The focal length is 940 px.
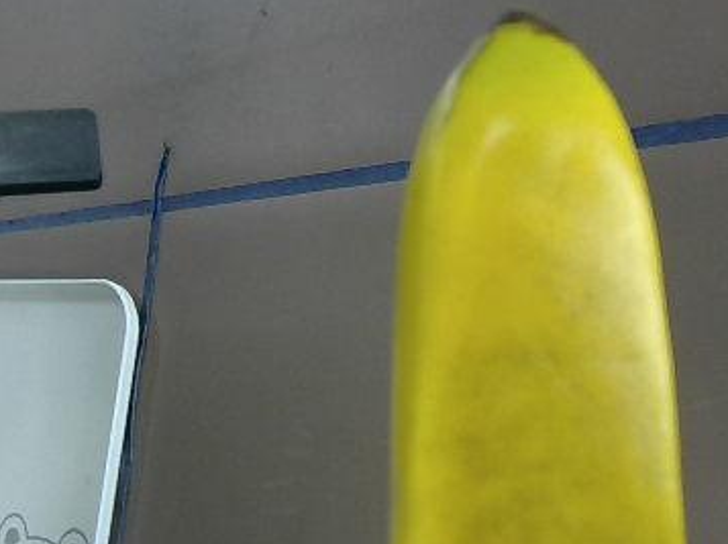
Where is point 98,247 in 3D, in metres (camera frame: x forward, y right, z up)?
(0.637, -0.174, 0.016)

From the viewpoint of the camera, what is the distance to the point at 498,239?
112 millimetres

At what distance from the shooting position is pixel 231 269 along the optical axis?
553 mm

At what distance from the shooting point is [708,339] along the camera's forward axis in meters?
0.37

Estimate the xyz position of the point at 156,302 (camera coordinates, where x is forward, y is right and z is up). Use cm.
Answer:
(58.9, -12.8, -1.9)

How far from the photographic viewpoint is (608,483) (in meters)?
0.10

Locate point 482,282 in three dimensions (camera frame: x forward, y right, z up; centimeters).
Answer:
(11.0, 1.4, -0.1)

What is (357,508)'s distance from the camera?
1.517ft

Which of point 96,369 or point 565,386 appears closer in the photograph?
point 565,386

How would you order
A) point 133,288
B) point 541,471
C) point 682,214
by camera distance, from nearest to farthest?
point 541,471 < point 682,214 < point 133,288

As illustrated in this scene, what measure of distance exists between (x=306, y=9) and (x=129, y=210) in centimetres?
17.7

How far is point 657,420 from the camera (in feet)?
0.36

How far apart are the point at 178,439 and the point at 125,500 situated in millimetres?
56

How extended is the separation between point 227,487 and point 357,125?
0.21 m

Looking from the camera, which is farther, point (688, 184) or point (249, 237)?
point (249, 237)

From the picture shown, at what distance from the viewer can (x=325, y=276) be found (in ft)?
1.66

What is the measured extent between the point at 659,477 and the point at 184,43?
0.56 m

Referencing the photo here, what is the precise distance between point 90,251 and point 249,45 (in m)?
0.18

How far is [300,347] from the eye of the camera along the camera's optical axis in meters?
0.51

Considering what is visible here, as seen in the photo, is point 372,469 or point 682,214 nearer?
point 682,214

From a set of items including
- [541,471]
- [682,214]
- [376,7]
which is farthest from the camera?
[376,7]

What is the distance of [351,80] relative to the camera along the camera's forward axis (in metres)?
0.52
